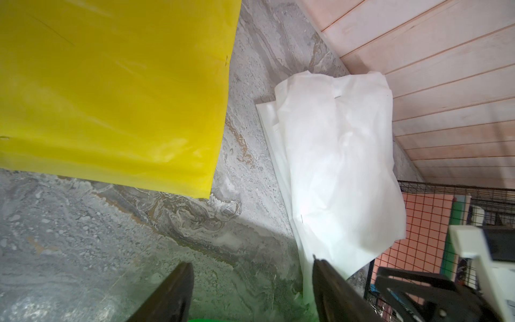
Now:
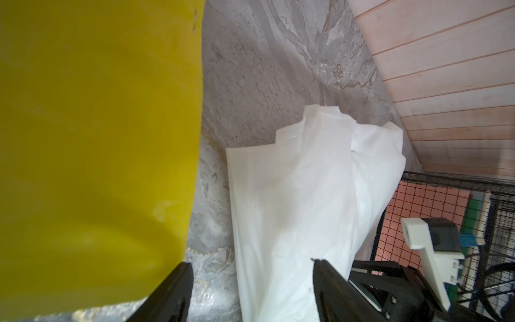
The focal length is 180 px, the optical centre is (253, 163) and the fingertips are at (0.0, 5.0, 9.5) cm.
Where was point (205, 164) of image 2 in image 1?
[226, 141]
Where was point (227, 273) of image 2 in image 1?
[235, 221]
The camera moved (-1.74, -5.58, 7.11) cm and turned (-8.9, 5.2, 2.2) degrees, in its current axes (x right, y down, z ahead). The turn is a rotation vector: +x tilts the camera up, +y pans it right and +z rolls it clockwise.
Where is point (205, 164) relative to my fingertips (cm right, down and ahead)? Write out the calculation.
Same point in image 1: (226, 141)
Lens distortion: small
With the camera's turn undone = (226, 141) rotated by (8.9, -5.2, -2.2) degrees = (206, 113)
Parallax in y = 113 - 164 = -51 px
Pixels from centre = 113 - 163 = -50 px
Depth = (focal length * move down - pixels from centre * move ahead) / parallax = (180 * (-5.58) - (-50) * 7.11) / (-51) = (-1004.4 - (-355.5)) / (-51) = -648.9 / (-51) = 12.7 cm
Right of the camera = (x - centre x) * depth / focal length = (205 - 253) * 12.7 / 180 = -3.4 cm
Down from the camera = (y - centre y) * depth / focal length = (164 - 163) * 12.7 / 180 = 0.1 cm
Offset = (right, down, depth) - fingertips = (-3.4, 0.1, 12.7) - (0.0, 5.0, 9.5) = (-3.4, -4.9, 3.2) cm
Between the fingers? no
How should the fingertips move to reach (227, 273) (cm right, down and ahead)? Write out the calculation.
Same point in image 1: (235, 221)
Lens distortion: small
With the camera's turn undone = (235, 221) rotated by (8.9, -5.2, -2.2) degrees = (221, 193)
Parallax in y = 193 - 273 = -80 px
Pixels from centre = 193 - 163 = 30 px
Depth = (focal length * move down - pixels from centre * move ahead) / parallax = (180 * (-5.58) - 30 * 7.11) / (-80) = (-1004.4 - 213.3) / (-80) = -1217.7 / (-80) = 15.2 cm
Right of the camera ≈ -2.2 cm
Down from the camera ≈ 8.7 cm
Offset = (right, down, depth) - fingertips = (-2.2, 8.7, 15.2) - (0.0, 5.0, 9.5) = (-2.2, 3.7, 5.7) cm
Between the fingers? no
